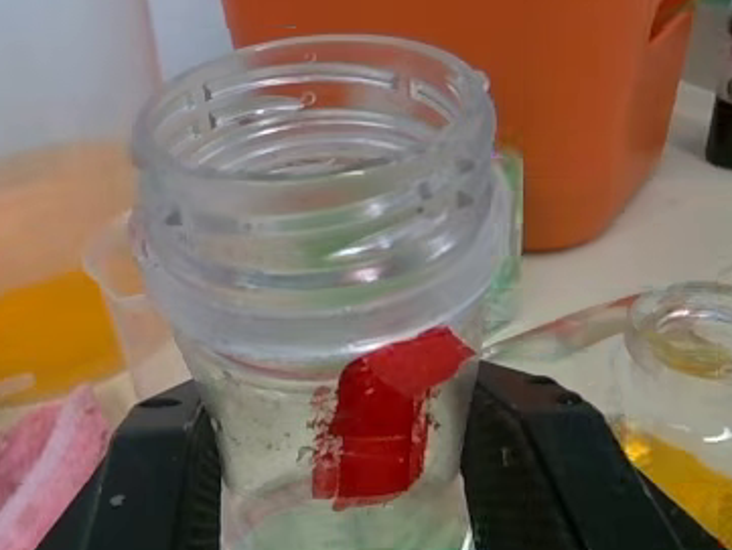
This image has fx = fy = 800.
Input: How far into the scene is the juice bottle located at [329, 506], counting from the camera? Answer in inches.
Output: 3.4 in
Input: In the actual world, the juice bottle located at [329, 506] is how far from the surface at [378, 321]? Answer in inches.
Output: 1.1 in
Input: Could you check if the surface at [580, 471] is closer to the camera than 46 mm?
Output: No
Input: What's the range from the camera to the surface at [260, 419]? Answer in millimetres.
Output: 79 mm
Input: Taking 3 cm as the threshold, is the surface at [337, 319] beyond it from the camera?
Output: Yes
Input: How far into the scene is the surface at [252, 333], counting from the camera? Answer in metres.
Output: 0.071 m
